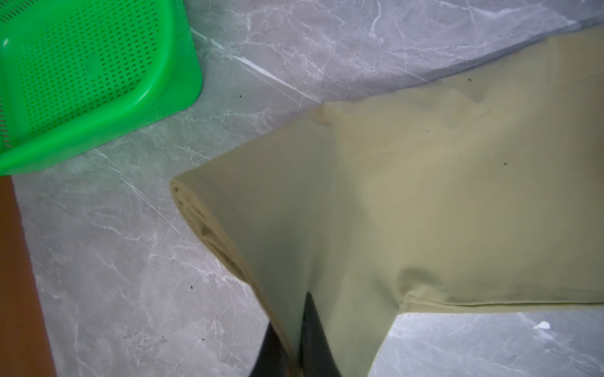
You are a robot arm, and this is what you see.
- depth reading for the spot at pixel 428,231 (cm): 21.0
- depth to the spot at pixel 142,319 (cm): 29.2
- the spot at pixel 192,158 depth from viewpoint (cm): 27.1
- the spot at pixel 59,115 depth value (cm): 30.5
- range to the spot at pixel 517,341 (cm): 20.7
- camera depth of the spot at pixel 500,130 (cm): 19.4
